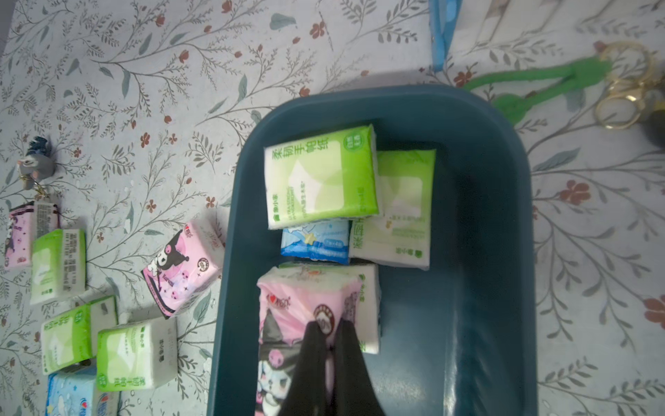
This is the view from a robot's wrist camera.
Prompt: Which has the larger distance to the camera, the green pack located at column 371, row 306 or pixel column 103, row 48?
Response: pixel column 103, row 48

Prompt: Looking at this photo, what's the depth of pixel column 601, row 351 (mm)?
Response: 141 millimeters

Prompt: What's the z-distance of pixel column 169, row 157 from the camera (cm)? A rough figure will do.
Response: 27 centimeters

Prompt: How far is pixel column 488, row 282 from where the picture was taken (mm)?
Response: 137 millimeters

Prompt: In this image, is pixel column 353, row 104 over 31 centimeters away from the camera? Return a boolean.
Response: false

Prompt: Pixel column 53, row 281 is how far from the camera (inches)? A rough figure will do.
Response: 10 inches

